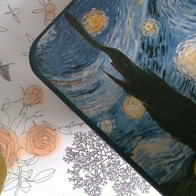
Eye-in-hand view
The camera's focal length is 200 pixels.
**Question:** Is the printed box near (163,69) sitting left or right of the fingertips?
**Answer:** Right

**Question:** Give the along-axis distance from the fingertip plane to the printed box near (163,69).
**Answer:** 2.5 cm

